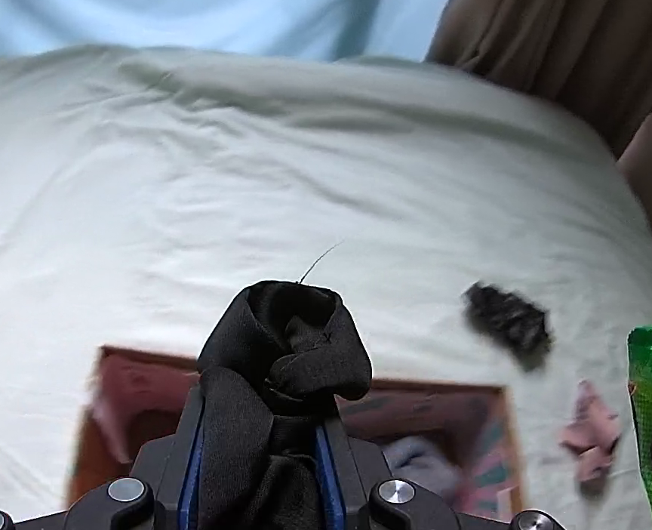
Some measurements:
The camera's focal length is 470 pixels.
Question: Please report the distance between the lens and point <295, 23>.
Answer: roughly 80.6 centimetres

Question: What's the camera depth reading for point <615, 248>?
Answer: roughly 65.7 centimetres

Question: What's the camera depth reading for the bunched black cloth at <284, 368>?
Answer: roughly 10.6 centimetres

Question: What is the distance between the camera and point <586, 309>?
Answer: roughly 56.8 centimetres

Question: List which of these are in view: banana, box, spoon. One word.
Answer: Box

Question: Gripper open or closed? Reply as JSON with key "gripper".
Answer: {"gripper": "closed"}

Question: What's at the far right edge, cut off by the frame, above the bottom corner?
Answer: A shiny green packet

